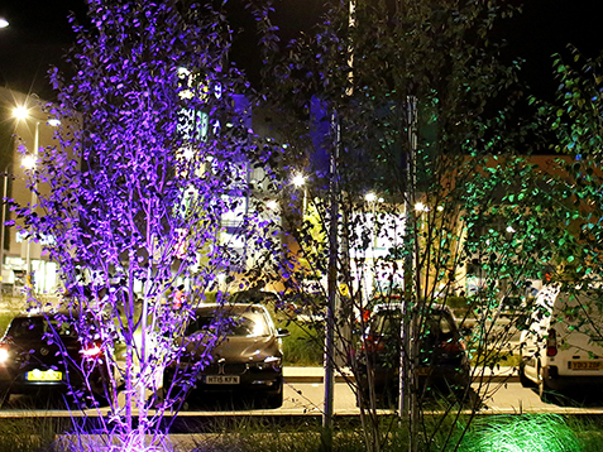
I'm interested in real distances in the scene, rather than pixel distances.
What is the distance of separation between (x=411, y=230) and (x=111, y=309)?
374 cm

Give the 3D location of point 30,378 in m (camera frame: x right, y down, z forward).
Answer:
(-3.62, 2.03, 15.98)

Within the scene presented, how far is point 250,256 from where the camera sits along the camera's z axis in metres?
9.62

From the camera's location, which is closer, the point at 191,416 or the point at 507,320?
the point at 507,320

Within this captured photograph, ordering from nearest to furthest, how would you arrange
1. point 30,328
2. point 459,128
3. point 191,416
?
point 459,128 < point 191,416 < point 30,328

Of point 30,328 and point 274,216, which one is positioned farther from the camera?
point 30,328

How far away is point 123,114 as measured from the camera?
410 inches

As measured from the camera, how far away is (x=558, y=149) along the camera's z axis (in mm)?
12276

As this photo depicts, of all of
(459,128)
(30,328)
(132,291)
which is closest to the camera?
(459,128)

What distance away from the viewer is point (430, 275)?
776 cm

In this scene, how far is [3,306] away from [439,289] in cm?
3431

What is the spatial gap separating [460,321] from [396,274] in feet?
2.85

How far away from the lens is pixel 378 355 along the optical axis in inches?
310

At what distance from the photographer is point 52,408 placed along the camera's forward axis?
16.6m

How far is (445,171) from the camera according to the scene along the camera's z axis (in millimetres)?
7681

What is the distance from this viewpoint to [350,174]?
7686mm

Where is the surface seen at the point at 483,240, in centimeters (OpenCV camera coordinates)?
(123, 10, 780)

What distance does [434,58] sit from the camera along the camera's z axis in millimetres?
7697

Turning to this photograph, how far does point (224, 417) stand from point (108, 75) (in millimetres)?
3934

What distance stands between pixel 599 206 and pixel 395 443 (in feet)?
11.1

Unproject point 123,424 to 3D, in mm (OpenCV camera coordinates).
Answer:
(-1558, 1738, 10452)

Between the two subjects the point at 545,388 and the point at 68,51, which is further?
the point at 545,388

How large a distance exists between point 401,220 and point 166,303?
3.39 meters
